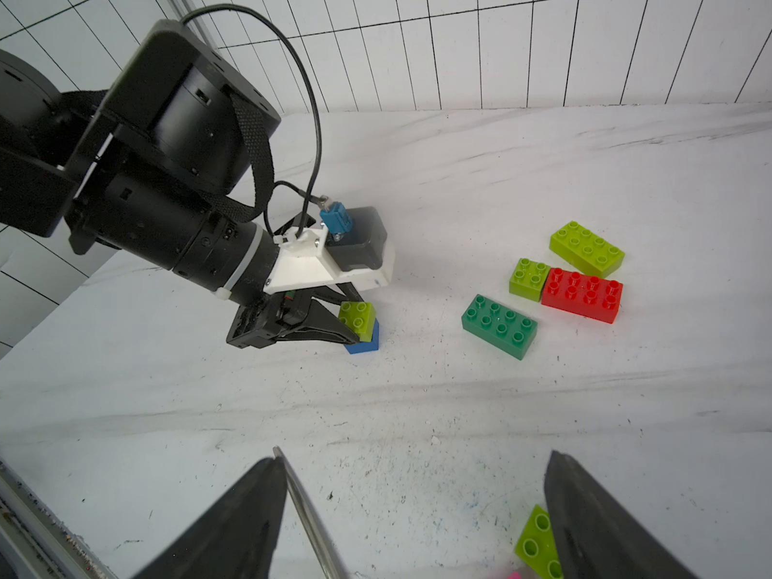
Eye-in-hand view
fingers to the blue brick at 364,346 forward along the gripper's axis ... 21.0 centimetres
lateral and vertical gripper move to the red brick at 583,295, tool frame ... 15.7 centimetres right, then 5.3 centimetres down
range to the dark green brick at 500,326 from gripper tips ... 22.3 centimetres
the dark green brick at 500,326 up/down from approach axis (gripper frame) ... 7.6 centimetres down
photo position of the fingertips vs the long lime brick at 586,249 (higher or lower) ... lower
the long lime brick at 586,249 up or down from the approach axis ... down
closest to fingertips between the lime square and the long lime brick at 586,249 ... the lime square
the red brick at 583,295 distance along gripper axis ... 20.8 centimetres
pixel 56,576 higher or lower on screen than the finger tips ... lower
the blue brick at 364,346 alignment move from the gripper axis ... 5.3 centimetres left, then 10.9 centimetres down
